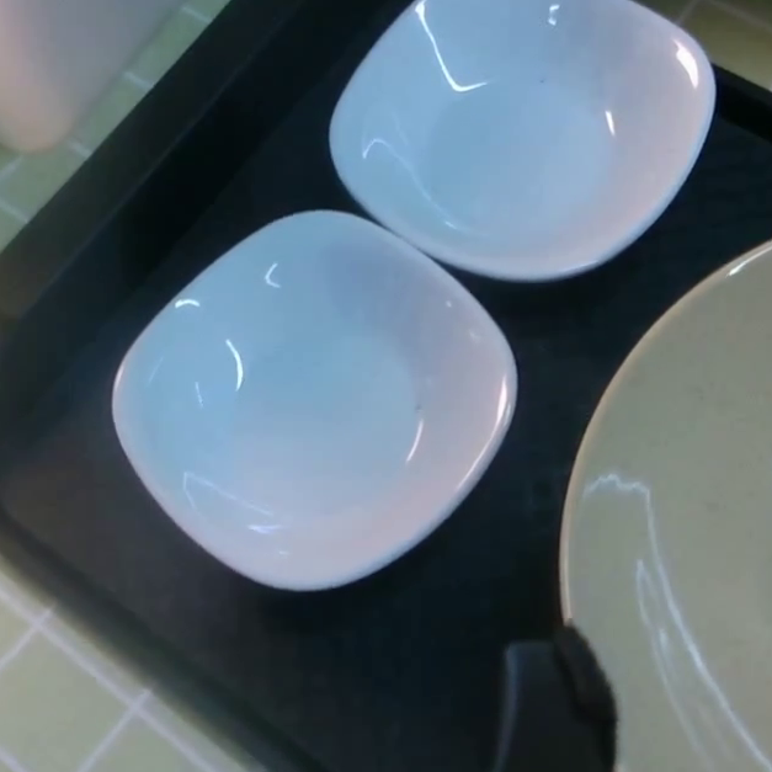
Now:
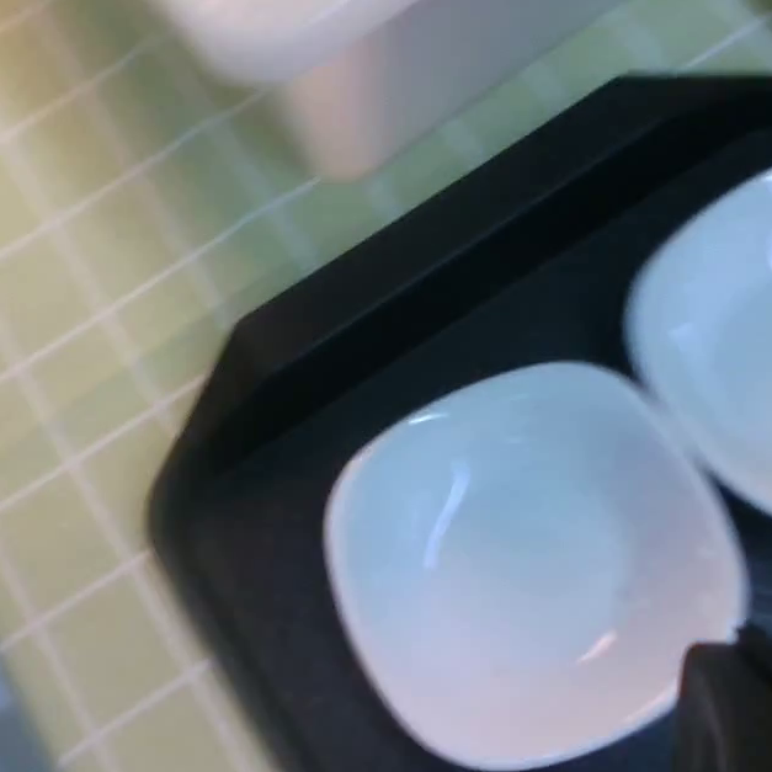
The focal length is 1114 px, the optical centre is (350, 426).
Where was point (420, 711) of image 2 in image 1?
[262, 562]
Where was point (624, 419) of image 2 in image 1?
[364, 245]
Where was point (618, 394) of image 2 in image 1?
[352, 225]
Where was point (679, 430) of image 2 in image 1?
[406, 234]
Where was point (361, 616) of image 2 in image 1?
[174, 493]
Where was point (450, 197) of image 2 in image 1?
[142, 111]
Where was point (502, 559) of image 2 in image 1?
[294, 408]
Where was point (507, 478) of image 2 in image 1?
[274, 334]
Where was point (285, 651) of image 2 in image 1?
[122, 569]
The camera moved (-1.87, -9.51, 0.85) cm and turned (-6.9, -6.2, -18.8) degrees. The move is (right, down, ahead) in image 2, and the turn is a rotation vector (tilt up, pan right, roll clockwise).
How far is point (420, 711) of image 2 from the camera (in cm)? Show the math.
In image 1: (262, 562)
Lens distortion: small
With the camera's turn undone = (262, 562) rotated by (6.9, 6.2, 18.8) degrees = (364, 413)
Parallax in y = 413 - 711 = -298 px
Pixels from centre = 413 - 426 = -13 px
Depth = (focal length * move down - pixels from centre * move ahead) / parallax = (1114 * (-9.51) - (-13) * 0.85) / (-298) = (-10594.14 - (-11.05)) / (-298) = -10583.09 / (-298) = 35.5 cm
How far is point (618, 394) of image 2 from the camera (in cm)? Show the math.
In image 1: (352, 225)
Lens distortion: small
With the camera's turn undone = (352, 225) rotated by (6.9, 6.2, 18.8) degrees = (563, 114)
Parallax in y = 114 - 394 = -280 px
Pixels from centre = 114 - 426 = -312 px
Depth = (focal length * move down - pixels from centre * move ahead) / parallax = (1114 * (-9.51) - (-312) * 0.85) / (-280) = (-10594.14 - (-265.2)) / (-280) = -10328.94 / (-280) = 36.9 cm
